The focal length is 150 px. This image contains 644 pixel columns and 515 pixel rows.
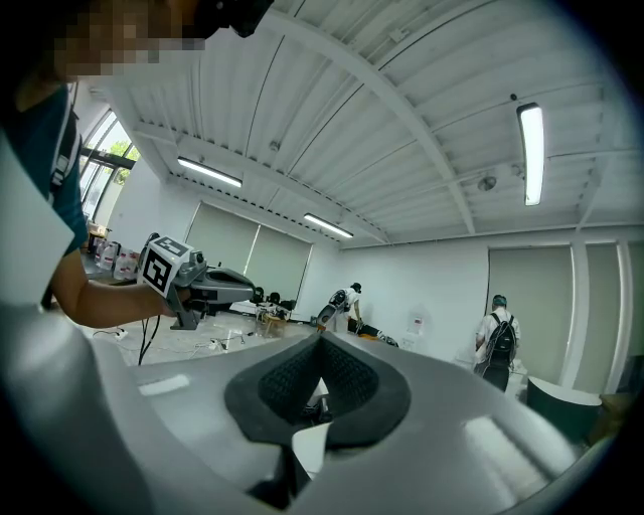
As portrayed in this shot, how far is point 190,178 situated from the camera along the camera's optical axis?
2.936m

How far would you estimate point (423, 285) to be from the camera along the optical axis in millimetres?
2722

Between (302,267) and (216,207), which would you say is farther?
(302,267)

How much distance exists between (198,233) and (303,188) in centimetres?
325.6

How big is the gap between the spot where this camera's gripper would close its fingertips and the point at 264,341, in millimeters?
3274

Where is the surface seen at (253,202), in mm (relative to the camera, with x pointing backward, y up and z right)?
(-3738, 1502, -1790)

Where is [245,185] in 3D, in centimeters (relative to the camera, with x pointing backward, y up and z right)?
(-293.0, 159.5, -163.3)

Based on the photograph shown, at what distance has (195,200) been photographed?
3.417 meters

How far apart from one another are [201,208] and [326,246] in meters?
4.039

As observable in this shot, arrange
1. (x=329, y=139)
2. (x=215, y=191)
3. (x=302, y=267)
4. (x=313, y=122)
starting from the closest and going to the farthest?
1. (x=313, y=122)
2. (x=329, y=139)
3. (x=215, y=191)
4. (x=302, y=267)

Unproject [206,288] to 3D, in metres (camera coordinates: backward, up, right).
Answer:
(-0.228, -0.051, -0.198)

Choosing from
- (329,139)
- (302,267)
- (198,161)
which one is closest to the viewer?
(329,139)

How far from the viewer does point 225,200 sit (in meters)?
3.598

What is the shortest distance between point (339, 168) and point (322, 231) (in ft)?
9.556

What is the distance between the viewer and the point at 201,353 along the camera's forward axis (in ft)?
5.240

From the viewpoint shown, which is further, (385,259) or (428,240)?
(385,259)

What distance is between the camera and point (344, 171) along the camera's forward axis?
194.2 cm

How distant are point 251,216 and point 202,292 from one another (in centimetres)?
439.4

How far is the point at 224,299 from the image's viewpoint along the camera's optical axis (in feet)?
0.815

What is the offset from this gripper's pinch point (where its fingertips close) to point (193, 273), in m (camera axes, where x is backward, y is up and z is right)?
(-0.118, 0.028, -0.218)

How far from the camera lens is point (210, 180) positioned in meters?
2.937

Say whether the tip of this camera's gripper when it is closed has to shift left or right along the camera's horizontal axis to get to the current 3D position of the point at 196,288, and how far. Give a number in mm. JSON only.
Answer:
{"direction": "left", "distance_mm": 204}

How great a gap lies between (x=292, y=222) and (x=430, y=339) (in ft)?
14.730

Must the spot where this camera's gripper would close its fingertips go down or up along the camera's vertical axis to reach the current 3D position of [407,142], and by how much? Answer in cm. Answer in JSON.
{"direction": "up", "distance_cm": 125.1}

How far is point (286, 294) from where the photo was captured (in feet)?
15.308

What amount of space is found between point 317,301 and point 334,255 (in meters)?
1.673
